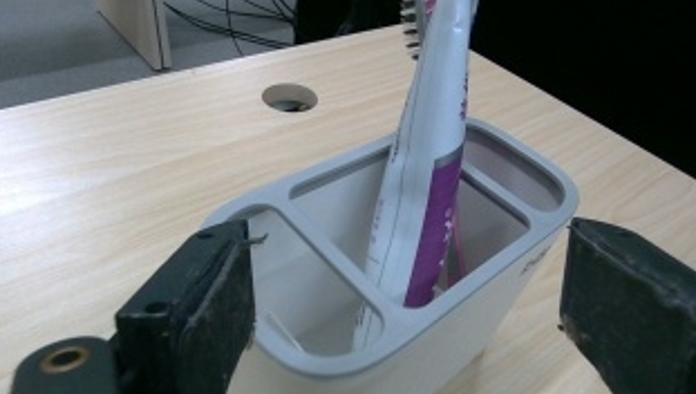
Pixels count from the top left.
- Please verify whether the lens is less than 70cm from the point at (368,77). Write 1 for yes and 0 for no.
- 1
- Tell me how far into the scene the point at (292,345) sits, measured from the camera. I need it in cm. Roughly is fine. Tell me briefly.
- Maybe 13cm.
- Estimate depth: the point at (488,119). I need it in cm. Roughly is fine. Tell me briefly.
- About 46cm.
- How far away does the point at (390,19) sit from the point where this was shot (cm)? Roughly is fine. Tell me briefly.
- About 139cm.
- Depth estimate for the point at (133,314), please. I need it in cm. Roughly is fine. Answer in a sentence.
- The point at (133,314) sits about 6cm away.
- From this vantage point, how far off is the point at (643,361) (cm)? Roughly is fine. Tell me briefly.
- Maybe 7cm.
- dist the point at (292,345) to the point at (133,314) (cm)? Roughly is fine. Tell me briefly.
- Around 7cm, point to point.
